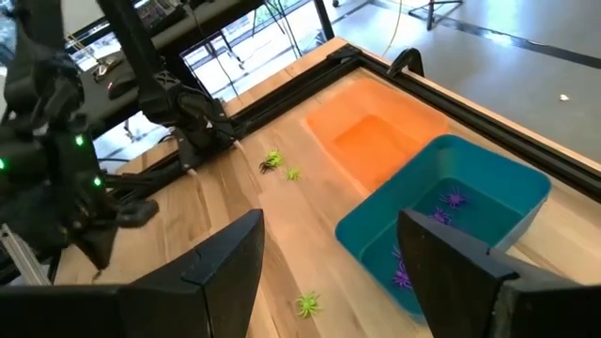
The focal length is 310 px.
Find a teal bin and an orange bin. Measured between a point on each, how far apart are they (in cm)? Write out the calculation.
Teal bin: pixel (503, 188), depth ≈ 33.3 cm
Orange bin: pixel (374, 125), depth ≈ 51.3 cm
Difference in the image plane ≈ 14.0 cm
Depth difference = 51.3 − 33.3 = 18.0 cm
Total distance = √(difference in the image plane² + depth difference²) = √(14.0² + 18.0²) = 22.8 cm
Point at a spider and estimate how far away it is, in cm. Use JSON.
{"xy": [307, 299], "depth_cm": 35.7}
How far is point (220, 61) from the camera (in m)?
3.129
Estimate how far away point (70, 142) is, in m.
0.356
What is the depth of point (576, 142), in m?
1.271
